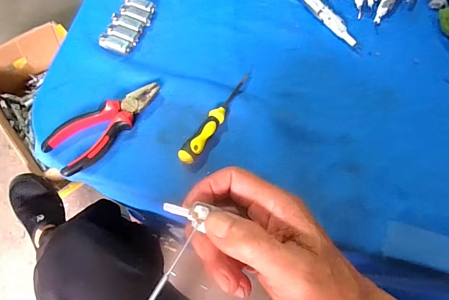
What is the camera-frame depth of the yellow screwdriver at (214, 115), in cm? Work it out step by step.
Edges: (250, 73), (180, 161)
Actual size across the view ≈ 14.2 cm
Size in the image = √((250 - 180)² + (161 - 73)²) = 112 px
Focal length ≈ 340 px
Distance from the camera = focal length · actual size / size in the image = 340 · 14.2 / 112 = 43.1 cm
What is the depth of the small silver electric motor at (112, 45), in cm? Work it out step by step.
Edges: (98, 39), (130, 49)
Actual size across the view ≈ 4.7 cm
Size in the image = √((130 - 98)² + (49 - 39)²) = 34 px
Distance from the camera = focal length · actual size / size in the image = 340 · 4.7 / 34 = 47.0 cm
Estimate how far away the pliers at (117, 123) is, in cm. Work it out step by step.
Edges: (60, 170), (152, 100)
Actual size across the view ≈ 14.2 cm
Size in the image = √((152 - 60)² + (170 - 100)²) = 116 px
Distance from the camera = focal length · actual size / size in the image = 340 · 14.2 / 116 = 41.6 cm
